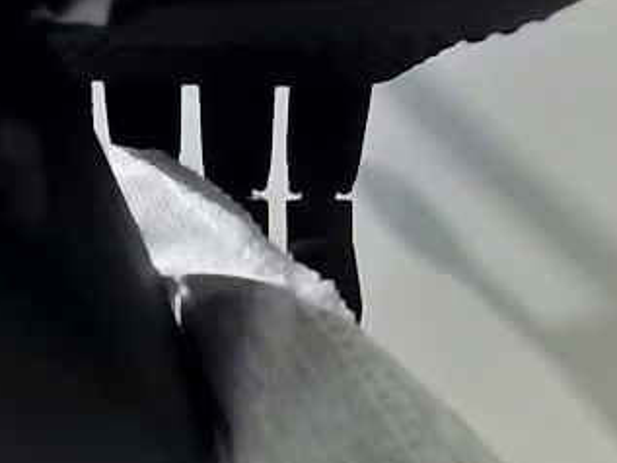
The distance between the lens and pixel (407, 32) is 3.6 inches.
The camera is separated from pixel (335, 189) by 6.0 inches.
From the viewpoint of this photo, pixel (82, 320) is 3.0 inches away.
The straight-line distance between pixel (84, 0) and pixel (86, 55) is 0.5 inches.
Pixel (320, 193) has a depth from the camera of 5.9 inches.
